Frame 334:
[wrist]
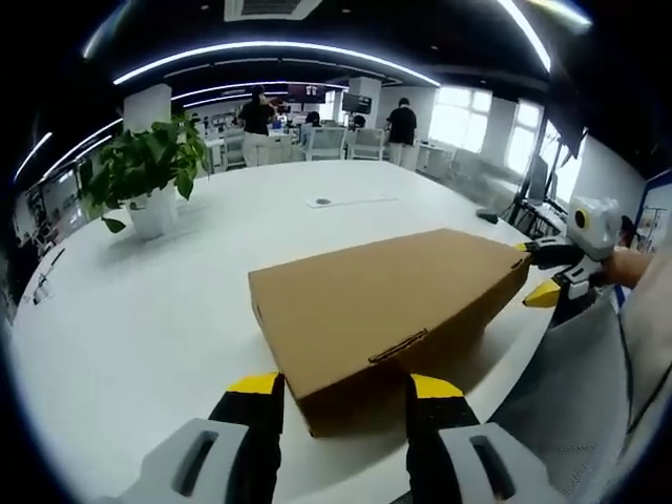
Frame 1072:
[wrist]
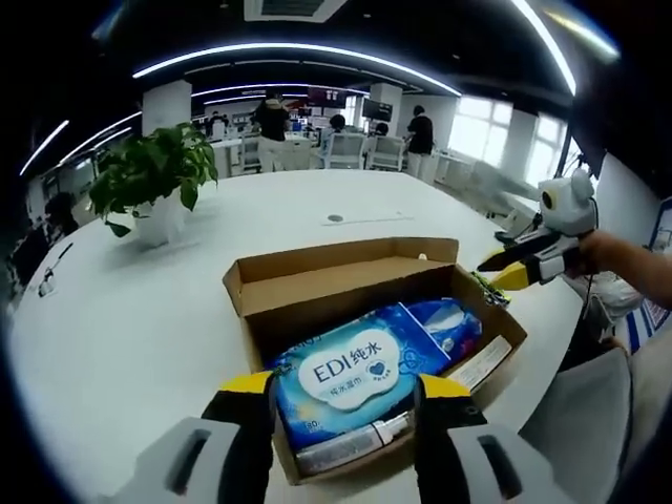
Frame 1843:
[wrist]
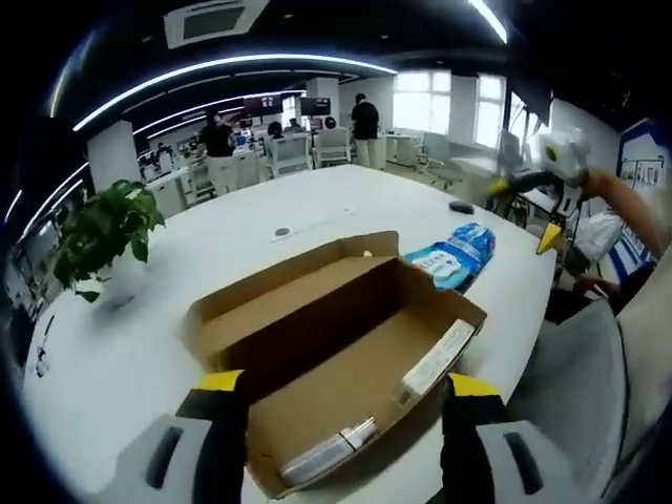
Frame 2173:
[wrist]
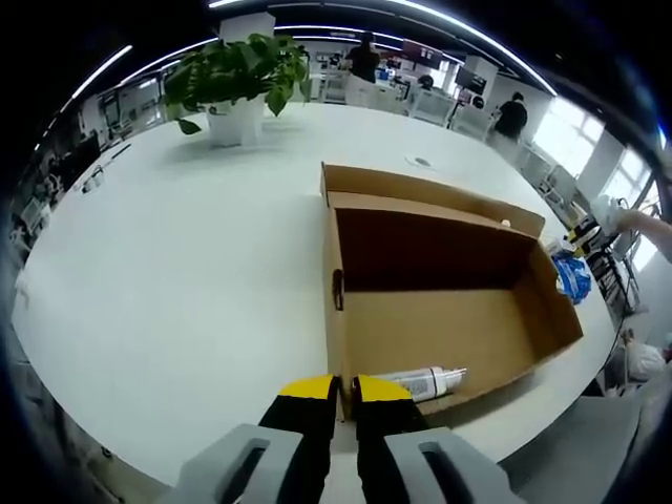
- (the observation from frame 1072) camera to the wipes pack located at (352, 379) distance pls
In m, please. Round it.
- 0.20 metres
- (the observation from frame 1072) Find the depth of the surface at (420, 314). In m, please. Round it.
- 0.27 metres
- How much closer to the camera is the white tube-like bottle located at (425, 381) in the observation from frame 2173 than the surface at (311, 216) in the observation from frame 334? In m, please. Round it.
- 0.36 metres
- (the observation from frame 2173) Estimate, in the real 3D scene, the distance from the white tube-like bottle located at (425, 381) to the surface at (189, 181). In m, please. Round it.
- 0.49 metres
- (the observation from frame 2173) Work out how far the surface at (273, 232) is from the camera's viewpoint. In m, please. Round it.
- 0.27 metres
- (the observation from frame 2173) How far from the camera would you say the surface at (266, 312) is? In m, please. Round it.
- 0.21 metres
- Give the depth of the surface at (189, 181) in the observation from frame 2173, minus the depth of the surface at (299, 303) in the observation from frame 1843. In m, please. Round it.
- 0.07 metres
